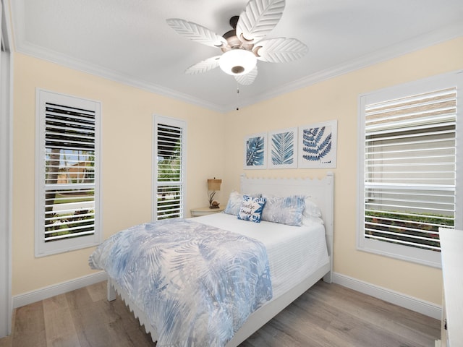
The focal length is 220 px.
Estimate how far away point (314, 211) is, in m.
2.734
